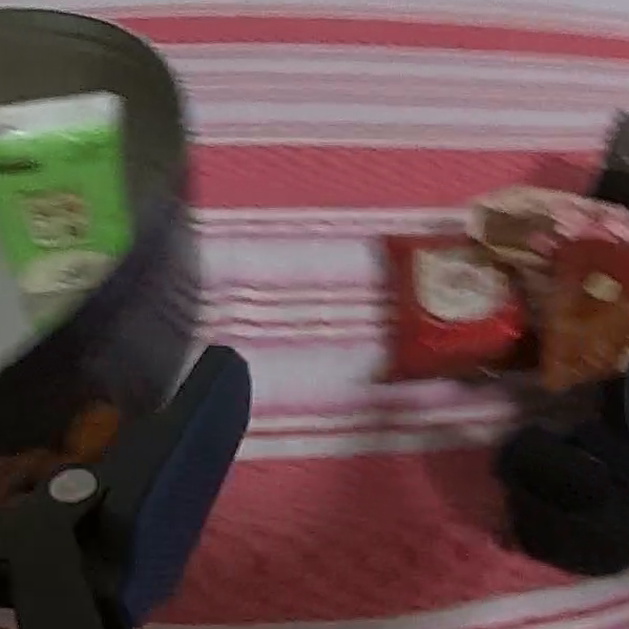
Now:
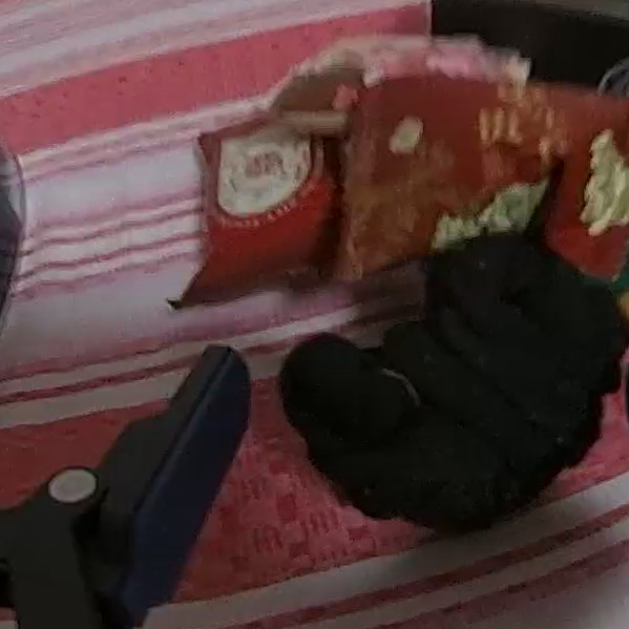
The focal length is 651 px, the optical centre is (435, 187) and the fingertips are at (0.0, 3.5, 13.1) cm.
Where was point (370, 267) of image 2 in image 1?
[572, 381]
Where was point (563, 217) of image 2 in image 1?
out of view
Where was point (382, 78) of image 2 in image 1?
[578, 236]
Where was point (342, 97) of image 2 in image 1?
[541, 242]
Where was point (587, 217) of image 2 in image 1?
out of view
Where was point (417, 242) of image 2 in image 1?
[608, 366]
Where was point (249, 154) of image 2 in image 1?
[446, 267]
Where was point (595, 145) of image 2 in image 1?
out of view
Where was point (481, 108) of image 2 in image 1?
out of view
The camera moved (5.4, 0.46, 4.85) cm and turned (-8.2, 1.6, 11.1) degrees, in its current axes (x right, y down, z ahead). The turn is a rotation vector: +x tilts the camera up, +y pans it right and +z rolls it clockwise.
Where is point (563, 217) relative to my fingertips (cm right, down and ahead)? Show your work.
In image 1: out of view, so can't triangulate
Depth ≈ 14.2 cm
Right of the camera = (x - centre x) · depth / focal length = (563 - 435) · 14.2 / 651 = 2.8 cm
Down from the camera = (y - centre y) · depth / focal length = (217 - 187) · 14.2 / 651 = 0.7 cm
From the fingertips = (right, down, depth) - fingertips = (2.8, 0.7, 14.2) - (0.0, 3.5, 13.1) = (2.8, -2.8, 1.1) cm
Between the fingers? no
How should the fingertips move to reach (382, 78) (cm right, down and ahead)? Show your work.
In image 1: (578, 236)
Lens distortion: small
With the camera's turn undone = (578, 236) rotated by (8.2, -1.6, -11.1) degrees = (557, 117)
Parallax in x = 557 - 382 = 175 px
Pixels from centre = 557 - 435 = 122 px
Depth = (focal length · move right - pixels from centre · move ahead) / parallax = (651 · 5.4 - 122 · 4.85) / 175 = (3515.4 - 591.7) / 175 = 2923.7 / 175 = 16.7 cm
Right of the camera = (x - centre x) · depth / focal length = (382 - 435) · 16.7 / 651 = -1.4 cm
Down from the camera = (y - centre y) · depth / focal length = (78 - 187) · 16.7 / 651 = -2.8 cm
From the fingertips = (right, down, depth) - fingertips = (-1.4, -2.8, 16.7) - (0.0, 3.5, 13.1) = (-1.4, -6.3, 3.6) cm
Between the fingers? no
